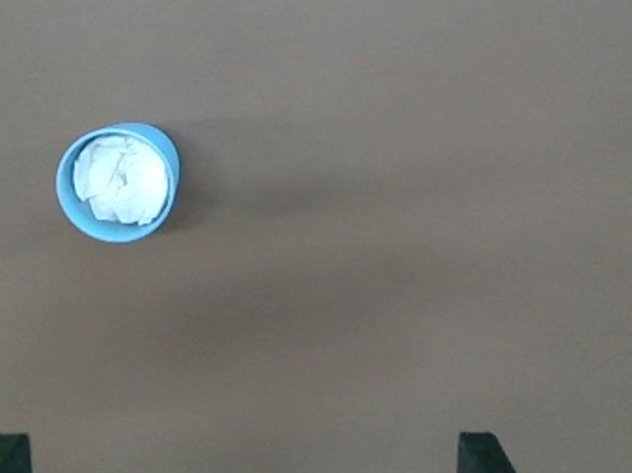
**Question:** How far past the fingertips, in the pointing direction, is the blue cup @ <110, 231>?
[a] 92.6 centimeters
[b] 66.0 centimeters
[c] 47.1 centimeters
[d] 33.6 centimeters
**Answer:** d

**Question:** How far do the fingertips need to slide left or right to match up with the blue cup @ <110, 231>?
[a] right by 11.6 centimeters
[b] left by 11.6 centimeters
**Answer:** b

